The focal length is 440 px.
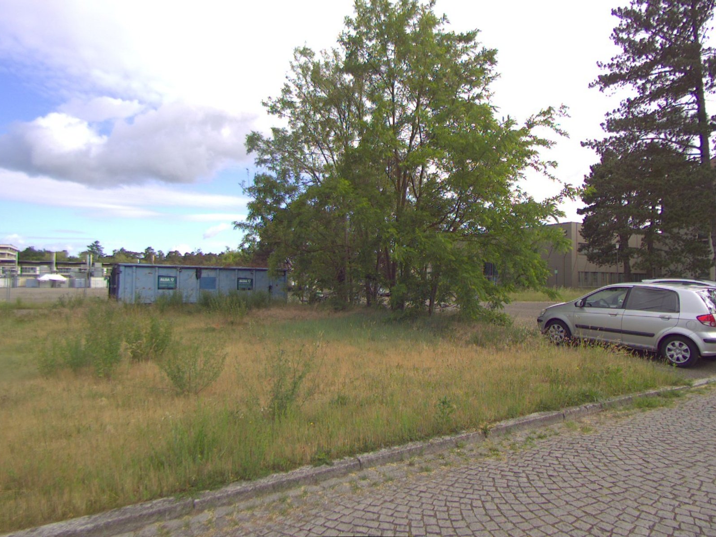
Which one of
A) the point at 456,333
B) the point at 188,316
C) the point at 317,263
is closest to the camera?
the point at 456,333

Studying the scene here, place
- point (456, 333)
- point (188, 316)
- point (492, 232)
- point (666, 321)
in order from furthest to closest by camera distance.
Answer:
1. point (188, 316)
2. point (492, 232)
3. point (456, 333)
4. point (666, 321)

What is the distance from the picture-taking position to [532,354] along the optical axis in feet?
26.7

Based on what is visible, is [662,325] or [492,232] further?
[492,232]

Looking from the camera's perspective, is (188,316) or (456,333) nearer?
(456,333)

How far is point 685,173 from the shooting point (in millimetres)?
20770

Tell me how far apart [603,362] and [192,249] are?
15.8 meters

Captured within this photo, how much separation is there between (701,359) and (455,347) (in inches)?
184

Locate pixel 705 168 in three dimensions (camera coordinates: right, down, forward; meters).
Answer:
(16.72, -4.60, 20.97)

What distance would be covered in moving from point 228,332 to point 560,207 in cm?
800

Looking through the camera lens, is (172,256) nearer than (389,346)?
No

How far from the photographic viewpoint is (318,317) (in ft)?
39.7

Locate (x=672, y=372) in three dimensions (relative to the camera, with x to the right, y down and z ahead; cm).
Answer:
(498, 158, 690)

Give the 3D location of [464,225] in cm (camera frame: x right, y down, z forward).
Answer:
(304, -119, 1256)

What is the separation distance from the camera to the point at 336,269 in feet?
58.3

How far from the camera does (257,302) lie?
52.5 feet

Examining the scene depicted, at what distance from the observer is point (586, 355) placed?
7228mm

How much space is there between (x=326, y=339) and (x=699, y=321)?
280 inches

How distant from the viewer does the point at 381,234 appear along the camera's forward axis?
11184 mm

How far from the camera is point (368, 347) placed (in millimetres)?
8946

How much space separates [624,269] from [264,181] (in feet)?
173

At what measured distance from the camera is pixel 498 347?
9.22 m

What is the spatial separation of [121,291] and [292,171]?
7393mm
